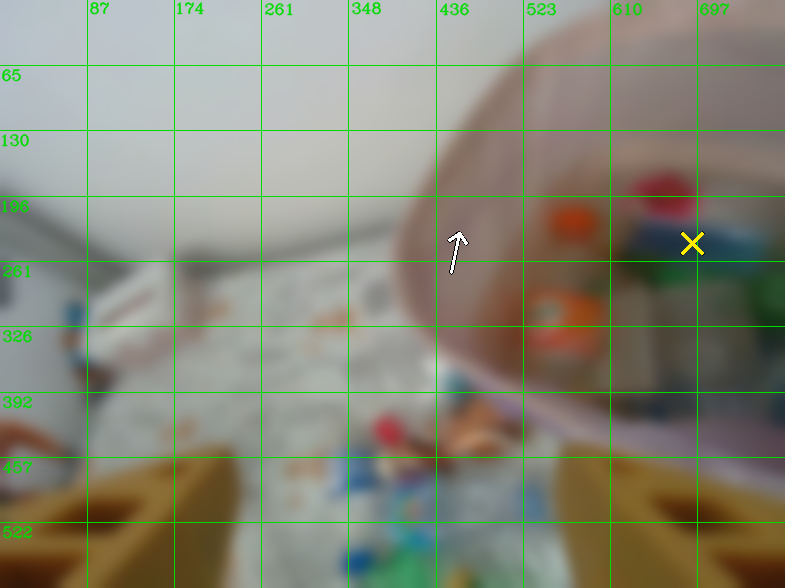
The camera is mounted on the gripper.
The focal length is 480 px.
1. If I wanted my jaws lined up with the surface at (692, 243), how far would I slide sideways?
right 20.6 cm
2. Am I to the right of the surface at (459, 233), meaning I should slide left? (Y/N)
N
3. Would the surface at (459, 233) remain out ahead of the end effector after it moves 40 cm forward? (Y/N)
N
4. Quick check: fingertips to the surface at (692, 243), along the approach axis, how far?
about 24.4 cm
